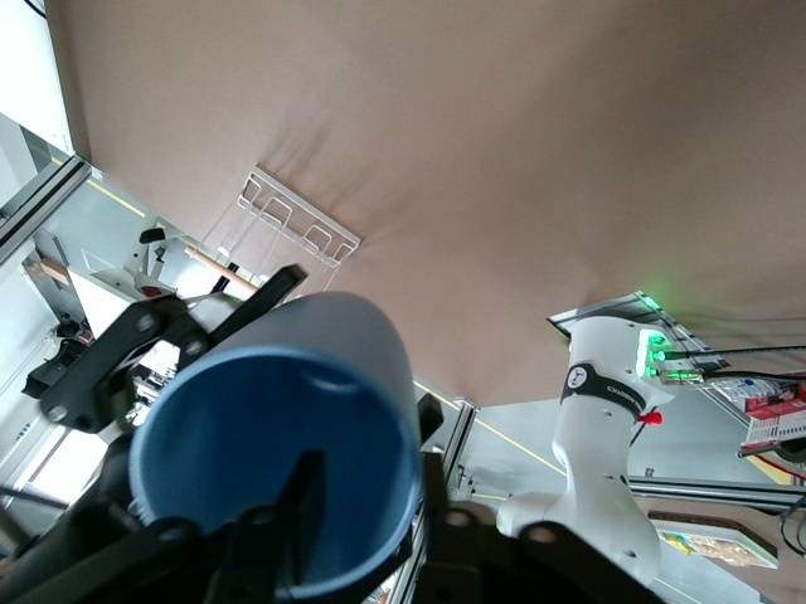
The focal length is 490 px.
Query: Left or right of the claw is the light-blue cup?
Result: Left
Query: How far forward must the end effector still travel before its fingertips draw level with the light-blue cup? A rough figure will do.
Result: Approximately 8 cm
